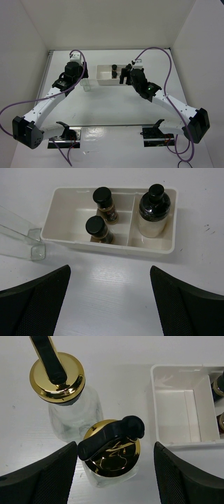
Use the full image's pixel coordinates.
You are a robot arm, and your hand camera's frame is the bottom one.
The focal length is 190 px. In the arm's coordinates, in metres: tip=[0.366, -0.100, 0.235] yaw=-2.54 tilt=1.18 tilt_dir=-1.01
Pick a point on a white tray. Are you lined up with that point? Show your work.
White tray: at (178, 369)
Going straight down, the gripper lands at: (114, 444)
Gap right in the image ≈ 0.120 m
Gap up in the image ≈ 0.164 m
Image right, in the arm's axes = (cos(yaw), sin(yaw)) = (cos(-2.54), sin(-2.54)) = (-0.824, -0.566)
Image up, in the arm's axes = (-sin(yaw), cos(yaw)) = (0.566, -0.824)
Move = gap right * image right + gap up * image up = 0.120 * (-0.824, -0.566) + 0.164 * (0.566, -0.824) = (-0.006, -0.203) m
Goal = tip + move = (0.366, -0.100) + (-0.006, -0.203) = (0.360, -0.303) m
Distance to move = sqrt((-0.006)^2 + (-0.203)^2) = 0.203 m
Lined up (within 0.02 m)? 0.203 >= 0.02, so no
